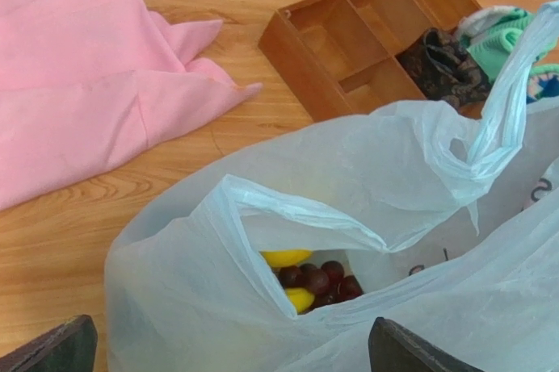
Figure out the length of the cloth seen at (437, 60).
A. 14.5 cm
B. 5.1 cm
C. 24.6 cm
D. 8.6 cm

D. 8.6 cm

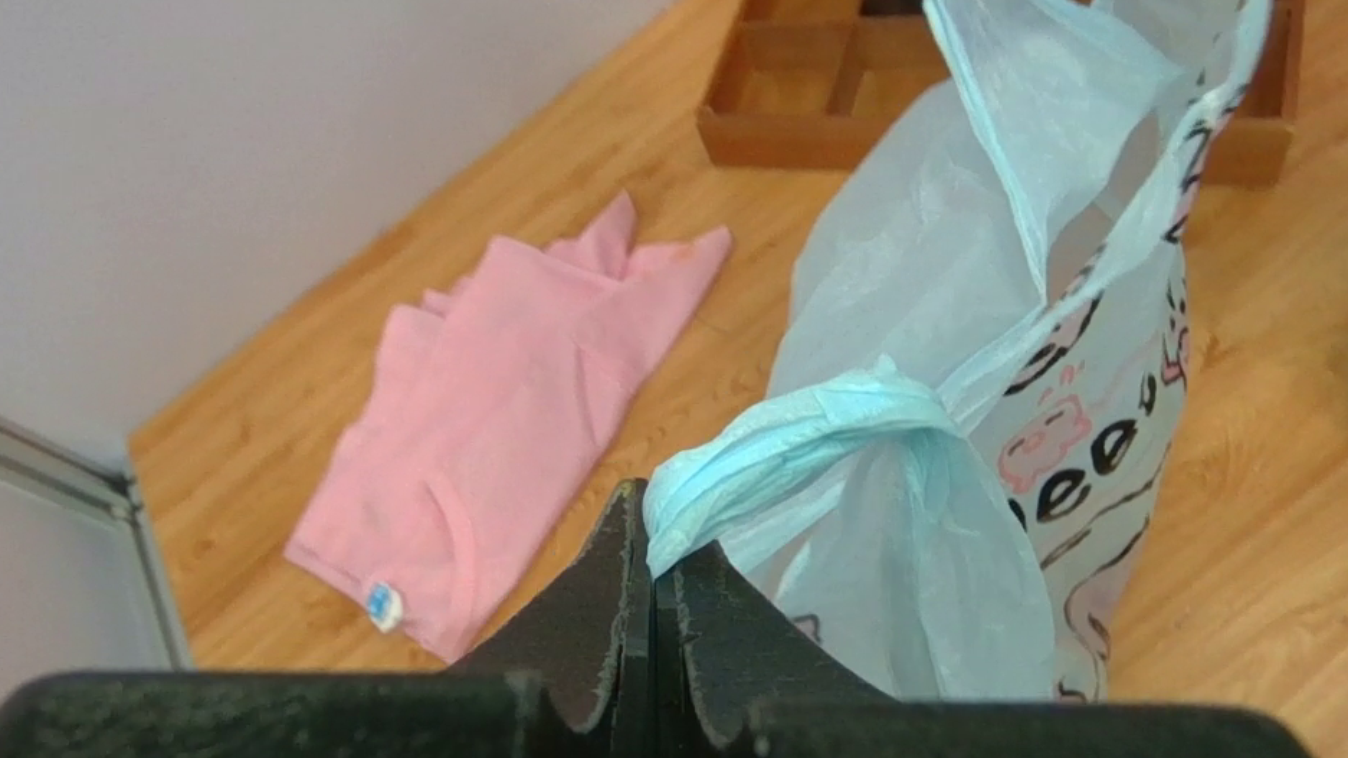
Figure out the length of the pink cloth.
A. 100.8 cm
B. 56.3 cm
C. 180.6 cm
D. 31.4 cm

D. 31.4 cm

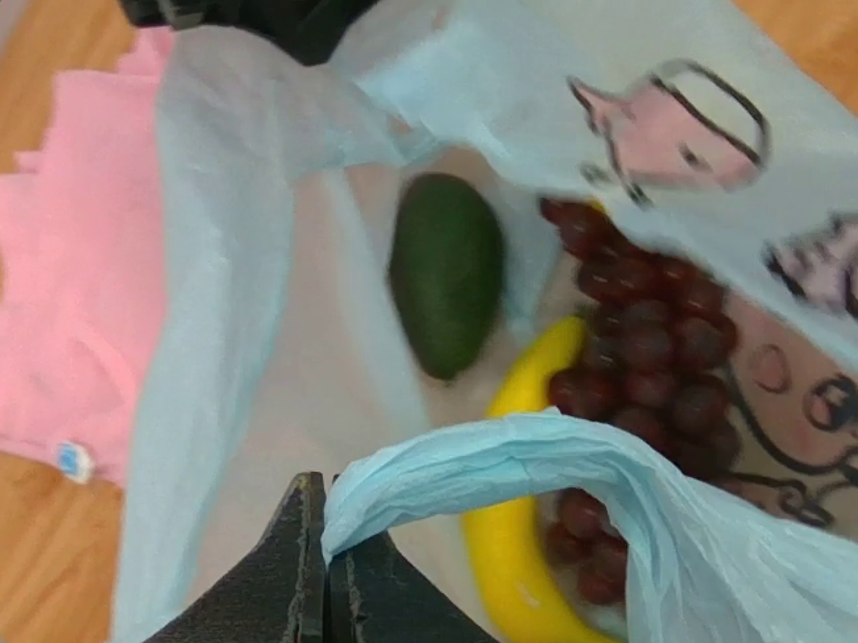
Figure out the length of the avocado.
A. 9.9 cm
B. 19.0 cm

A. 9.9 cm

